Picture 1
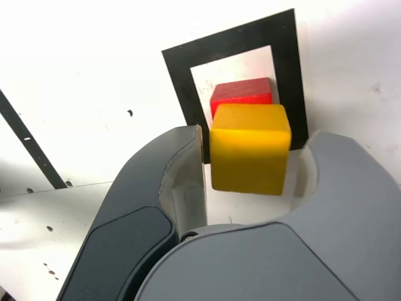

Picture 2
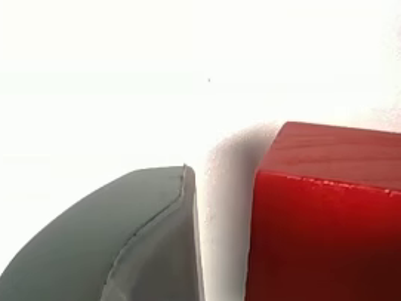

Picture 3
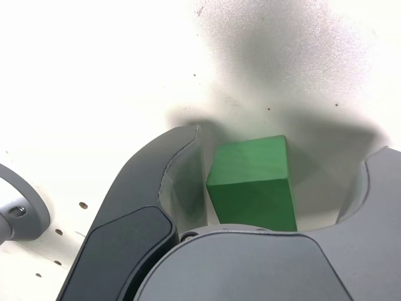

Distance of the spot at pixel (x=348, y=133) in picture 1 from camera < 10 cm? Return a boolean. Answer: false
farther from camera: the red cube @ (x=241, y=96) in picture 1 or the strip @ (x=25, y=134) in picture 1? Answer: strip
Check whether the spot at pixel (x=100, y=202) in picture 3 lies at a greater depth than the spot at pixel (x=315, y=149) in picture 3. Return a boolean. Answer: true
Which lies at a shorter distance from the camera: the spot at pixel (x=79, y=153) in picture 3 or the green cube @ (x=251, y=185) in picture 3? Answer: green cube @ (x=251, y=185) in picture 3
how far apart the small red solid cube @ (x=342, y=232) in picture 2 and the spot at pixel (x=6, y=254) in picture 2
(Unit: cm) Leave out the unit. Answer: 13.8
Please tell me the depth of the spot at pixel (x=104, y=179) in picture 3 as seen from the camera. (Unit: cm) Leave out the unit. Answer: 19.6
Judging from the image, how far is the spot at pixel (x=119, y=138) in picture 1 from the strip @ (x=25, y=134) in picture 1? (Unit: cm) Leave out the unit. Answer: 11.1
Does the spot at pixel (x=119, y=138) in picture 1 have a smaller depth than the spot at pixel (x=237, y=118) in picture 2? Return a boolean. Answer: false
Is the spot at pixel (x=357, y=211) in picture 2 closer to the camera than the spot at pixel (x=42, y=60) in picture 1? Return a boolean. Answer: true
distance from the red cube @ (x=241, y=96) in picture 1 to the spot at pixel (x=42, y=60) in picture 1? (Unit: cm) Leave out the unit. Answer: 17.9
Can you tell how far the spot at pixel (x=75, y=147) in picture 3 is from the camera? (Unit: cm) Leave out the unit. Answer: 18.5
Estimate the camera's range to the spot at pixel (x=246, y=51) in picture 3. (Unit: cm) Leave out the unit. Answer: 12.1
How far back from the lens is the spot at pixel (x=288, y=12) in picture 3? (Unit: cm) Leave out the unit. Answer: 10.8
